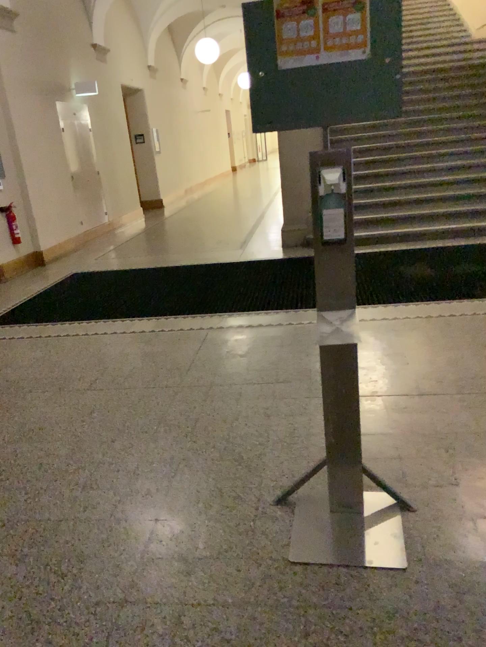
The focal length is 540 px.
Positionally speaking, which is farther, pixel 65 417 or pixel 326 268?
pixel 65 417

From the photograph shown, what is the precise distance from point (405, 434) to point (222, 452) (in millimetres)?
863

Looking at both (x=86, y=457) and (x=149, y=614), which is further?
(x=86, y=457)

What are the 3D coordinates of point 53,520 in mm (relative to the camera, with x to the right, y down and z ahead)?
(-767, 831, 2178)

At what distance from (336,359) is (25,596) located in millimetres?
1334

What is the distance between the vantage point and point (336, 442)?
202 cm

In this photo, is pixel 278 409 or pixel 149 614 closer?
pixel 149 614

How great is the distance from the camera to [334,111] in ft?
5.77

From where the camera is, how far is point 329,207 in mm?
1595

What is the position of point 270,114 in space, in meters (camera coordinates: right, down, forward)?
(0.10, -0.68, 1.80)

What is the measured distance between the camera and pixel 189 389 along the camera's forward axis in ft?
10.6

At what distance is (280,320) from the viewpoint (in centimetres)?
424

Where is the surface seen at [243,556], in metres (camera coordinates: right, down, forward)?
(0.00, 0.85, 1.89)

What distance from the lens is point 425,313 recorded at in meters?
4.02

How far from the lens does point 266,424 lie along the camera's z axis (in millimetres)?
2756

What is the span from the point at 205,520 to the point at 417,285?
3242 millimetres

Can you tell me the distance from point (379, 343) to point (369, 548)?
1.89 metres

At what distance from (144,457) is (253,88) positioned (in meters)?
1.71

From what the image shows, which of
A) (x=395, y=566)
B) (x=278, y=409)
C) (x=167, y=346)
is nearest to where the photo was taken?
(x=395, y=566)

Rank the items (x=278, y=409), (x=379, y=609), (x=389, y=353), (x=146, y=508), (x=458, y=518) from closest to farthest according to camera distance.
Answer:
(x=379, y=609), (x=458, y=518), (x=146, y=508), (x=278, y=409), (x=389, y=353)

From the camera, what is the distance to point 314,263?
175 cm

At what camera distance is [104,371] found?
362 centimetres

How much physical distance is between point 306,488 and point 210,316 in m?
2.53
